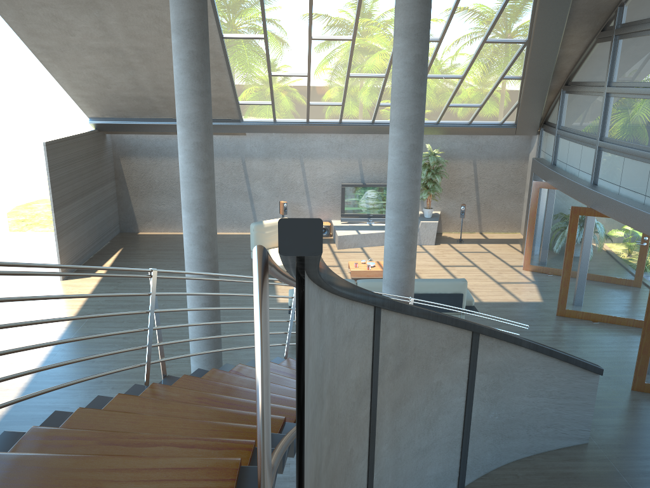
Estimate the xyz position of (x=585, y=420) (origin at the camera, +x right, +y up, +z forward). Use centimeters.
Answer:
(293, -199, 633)

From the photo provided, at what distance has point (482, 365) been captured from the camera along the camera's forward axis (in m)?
5.39

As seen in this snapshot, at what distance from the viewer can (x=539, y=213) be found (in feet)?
39.1

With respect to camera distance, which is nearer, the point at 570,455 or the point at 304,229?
the point at 304,229

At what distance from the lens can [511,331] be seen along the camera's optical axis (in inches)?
367

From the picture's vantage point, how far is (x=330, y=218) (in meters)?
15.1

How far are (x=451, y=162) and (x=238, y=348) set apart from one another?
1130 cm

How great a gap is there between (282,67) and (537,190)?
5837 mm

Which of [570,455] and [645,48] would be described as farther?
[645,48]

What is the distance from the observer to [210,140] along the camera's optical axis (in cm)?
611

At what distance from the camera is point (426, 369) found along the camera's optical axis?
4.70 m

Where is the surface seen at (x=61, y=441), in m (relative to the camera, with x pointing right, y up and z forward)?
(-1.08, -0.81, 2.30)

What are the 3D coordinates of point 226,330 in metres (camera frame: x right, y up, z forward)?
(-1.60, -1.41, 9.19)

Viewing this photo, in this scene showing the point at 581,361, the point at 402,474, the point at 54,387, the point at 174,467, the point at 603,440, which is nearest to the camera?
the point at 174,467

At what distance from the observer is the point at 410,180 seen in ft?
20.4

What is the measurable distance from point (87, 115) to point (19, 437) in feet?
39.0

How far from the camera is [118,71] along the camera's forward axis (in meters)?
10.9

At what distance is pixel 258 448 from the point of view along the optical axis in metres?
1.66

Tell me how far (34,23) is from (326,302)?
9.25 meters

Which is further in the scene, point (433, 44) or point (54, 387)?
point (433, 44)

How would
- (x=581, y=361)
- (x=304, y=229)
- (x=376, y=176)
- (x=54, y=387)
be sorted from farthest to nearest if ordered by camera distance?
1. (x=376, y=176)
2. (x=581, y=361)
3. (x=54, y=387)
4. (x=304, y=229)

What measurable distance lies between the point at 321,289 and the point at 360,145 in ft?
40.9

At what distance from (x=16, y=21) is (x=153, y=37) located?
2170 millimetres
